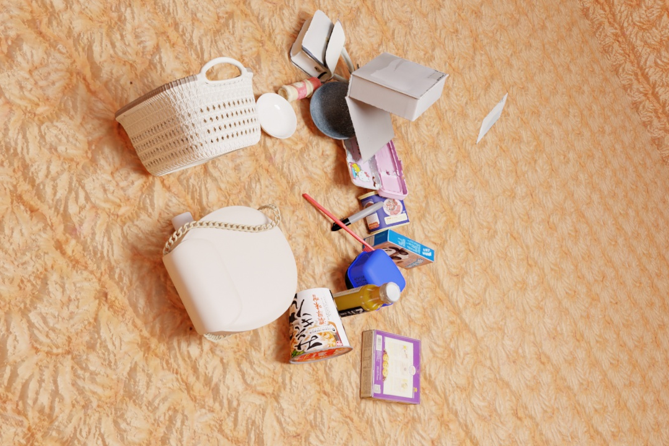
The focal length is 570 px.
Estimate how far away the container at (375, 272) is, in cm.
119.7
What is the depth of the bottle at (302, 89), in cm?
128.2
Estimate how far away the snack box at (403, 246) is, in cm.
132.0
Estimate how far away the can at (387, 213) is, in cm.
134.9
